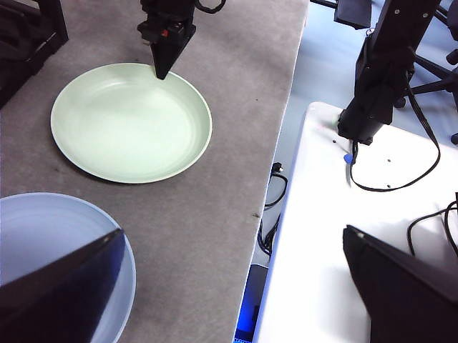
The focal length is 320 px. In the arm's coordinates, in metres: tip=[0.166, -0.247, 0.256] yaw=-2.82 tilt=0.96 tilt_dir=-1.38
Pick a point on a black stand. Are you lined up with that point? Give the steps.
Black stand: at (372, 86)
Spot straight below the gripper: (193, 329)
Offset right in the picture ≈ 0.217 m
Offset up in the picture ≈ 0.289 m
Picture right, in the arm's axes = (cos(yaw), sin(yaw)) = (cos(-2.82), sin(-2.82)) = (-0.949, -0.316)
Picture up, in the arm's axes = (-sin(yaw), cos(yaw)) = (0.316, -0.949)
Move = offset right · picture right + offset up · picture up = 0.217 · (-0.949, -0.316) + 0.289 · (0.316, -0.949) = (-0.115, -0.343) m
Goal = tip + move = (0.166, -0.247) + (-0.115, -0.343) = (0.051, -0.590) m
Distance to move = √((-0.115)² + (-0.343)²) = 0.362 m
Lined up (within 0.02 m)? 0.362 ≥ 0.02, so no
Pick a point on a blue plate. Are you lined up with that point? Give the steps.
Blue plate: at (44, 236)
Spot straight below the gripper: (193, 329)
Offset right in the picture ≈ -0.164 m
Offset up in the picture ≈ 0.085 m
Picture right, in the arm's axes = (cos(yaw), sin(yaw)) = (cos(-2.82), sin(-2.82)) = (-0.949, -0.316)
Picture up, in the arm's axes = (-sin(yaw), cos(yaw)) = (0.316, -0.949)
Move = offset right · picture right + offset up · picture up = -0.164 · (-0.949, -0.316) + 0.085 · (0.316, -0.949) = (0.182, -0.029) m
Goal = tip + move = (0.166, -0.247) + (0.182, -0.029) = (0.348, -0.276) m
Distance to move = √(0.182² + (-0.029)²) = 0.184 m
Lined up (within 0.02 m)? 0.184 ≥ 0.02, so no
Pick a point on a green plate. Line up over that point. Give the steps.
Green plate: at (129, 121)
Spot straight below the gripper: (193, 329)
Offset right in the picture ≈ -0.106 m
Offset up in the picture ≈ 0.258 m
Picture right, in the arm's axes = (cos(yaw), sin(yaw)) = (cos(-2.82), sin(-2.82)) = (-0.949, -0.316)
Picture up, in the arm's axes = (-sin(yaw), cos(yaw)) = (0.316, -0.949)
Move = offset right · picture right + offset up · picture up = -0.106 · (-0.949, -0.316) + 0.258 · (0.316, -0.949) = (0.182, -0.211) m
Goal = tip + move = (0.166, -0.247) + (0.182, -0.211) = (0.348, -0.458) m
Distance to move = √(0.182² + (-0.211)²) = 0.279 m
Lined up before moving (within 0.02 m)? 0.279 ≥ 0.02, so no
